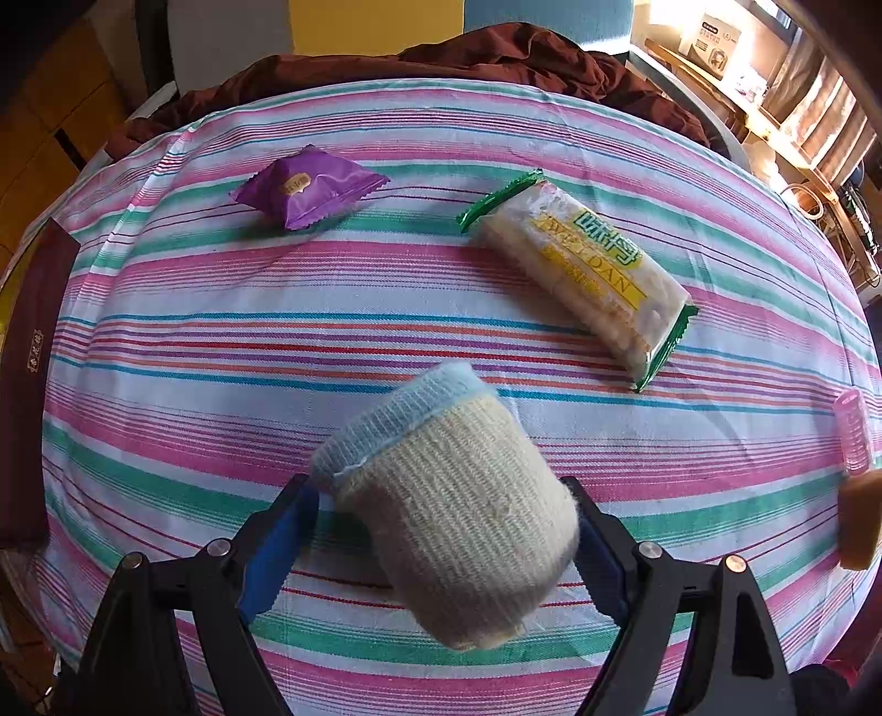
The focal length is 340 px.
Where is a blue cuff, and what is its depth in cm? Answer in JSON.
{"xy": [404, 418], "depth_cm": 8.6}
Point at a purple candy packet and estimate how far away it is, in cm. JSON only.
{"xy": [306, 188], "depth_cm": 12.7}
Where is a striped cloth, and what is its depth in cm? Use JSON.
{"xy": [221, 342], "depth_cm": 13.1}
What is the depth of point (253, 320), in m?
0.134
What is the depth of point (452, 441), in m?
0.083
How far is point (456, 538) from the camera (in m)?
0.075
